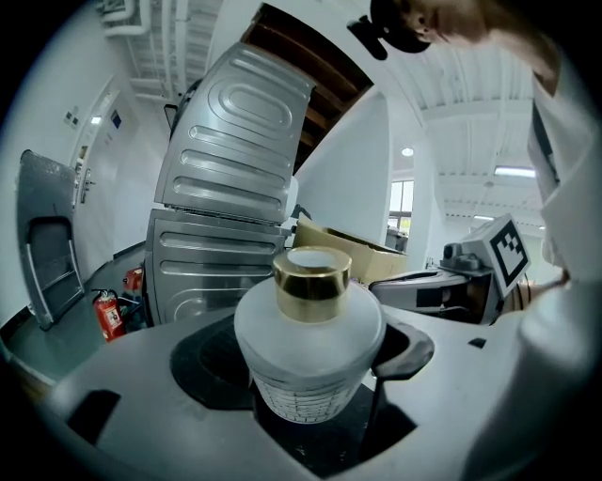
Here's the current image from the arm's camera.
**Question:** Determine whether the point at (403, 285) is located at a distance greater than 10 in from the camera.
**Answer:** No

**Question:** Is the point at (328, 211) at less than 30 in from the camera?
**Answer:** No

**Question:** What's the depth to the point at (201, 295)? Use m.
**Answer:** 0.422 m

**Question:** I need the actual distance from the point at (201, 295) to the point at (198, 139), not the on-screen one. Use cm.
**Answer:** 52.9 cm

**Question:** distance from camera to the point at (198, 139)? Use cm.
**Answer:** 33.8 cm

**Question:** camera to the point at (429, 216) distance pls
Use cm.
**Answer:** 130.4 cm

